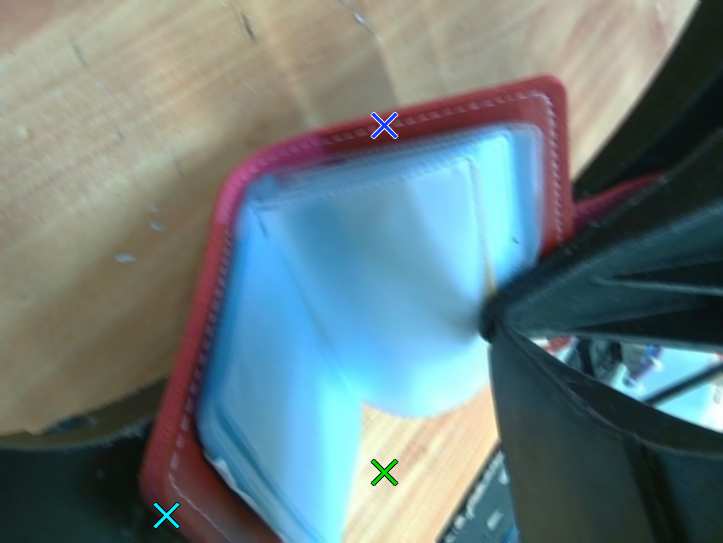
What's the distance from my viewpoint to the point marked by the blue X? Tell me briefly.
Depth: 4.7 inches.
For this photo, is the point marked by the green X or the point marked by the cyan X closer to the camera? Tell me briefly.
The point marked by the cyan X, I think.
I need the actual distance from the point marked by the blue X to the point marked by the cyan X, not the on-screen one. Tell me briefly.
Close to 3.6 inches.
